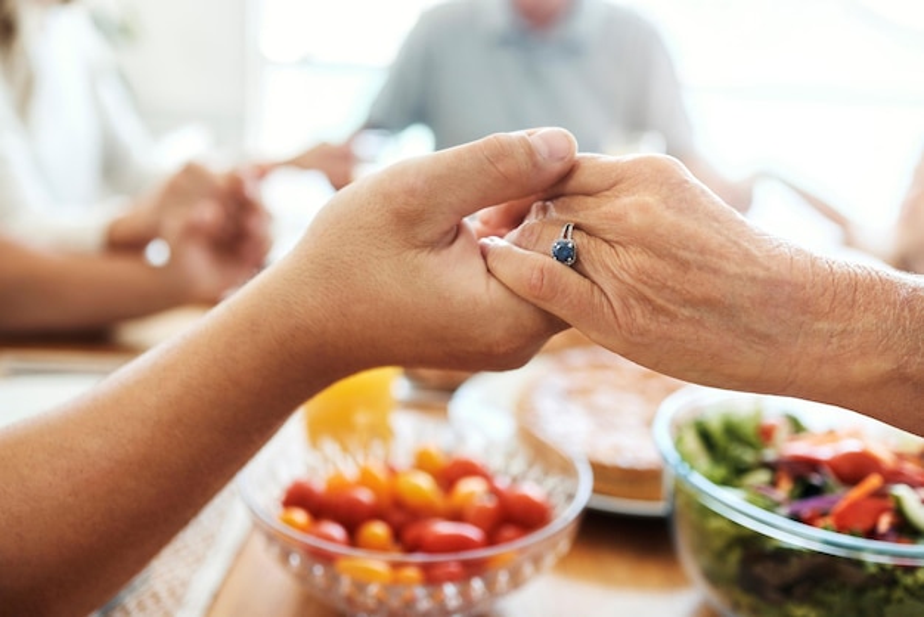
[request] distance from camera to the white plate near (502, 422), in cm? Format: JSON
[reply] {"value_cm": 93.9}
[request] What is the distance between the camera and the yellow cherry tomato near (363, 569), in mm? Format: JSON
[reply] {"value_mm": 718}
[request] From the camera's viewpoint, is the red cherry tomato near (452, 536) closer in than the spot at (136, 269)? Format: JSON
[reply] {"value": true}
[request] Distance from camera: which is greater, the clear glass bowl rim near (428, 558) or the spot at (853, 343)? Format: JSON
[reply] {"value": "clear glass bowl rim near (428, 558)"}
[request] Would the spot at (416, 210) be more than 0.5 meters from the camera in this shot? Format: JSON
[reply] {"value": true}
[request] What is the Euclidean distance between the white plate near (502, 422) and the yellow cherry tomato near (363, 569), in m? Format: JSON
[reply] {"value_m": 0.244}
